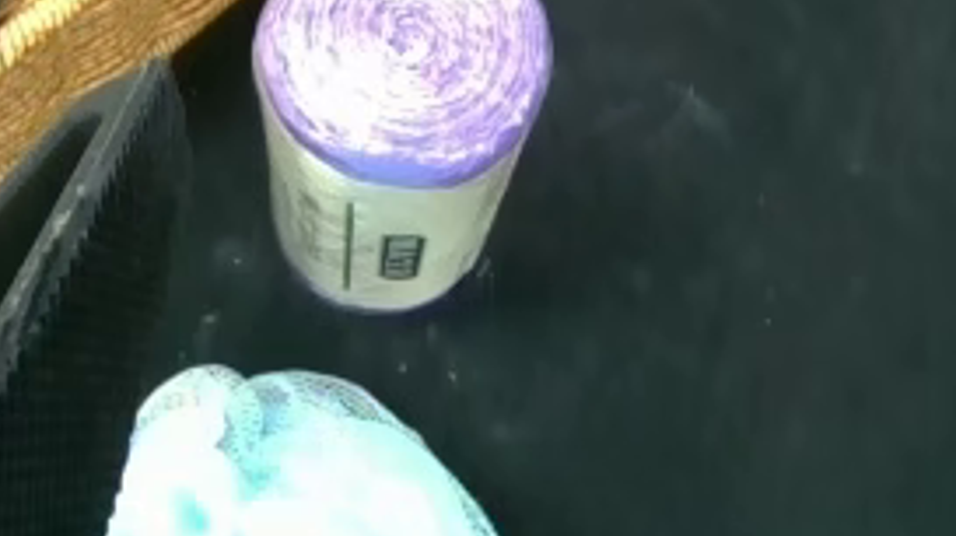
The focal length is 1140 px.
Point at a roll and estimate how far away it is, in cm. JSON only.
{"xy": [404, 54], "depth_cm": 23.6}
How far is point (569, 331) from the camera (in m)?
0.33
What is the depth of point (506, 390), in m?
0.32
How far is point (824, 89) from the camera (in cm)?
38.4
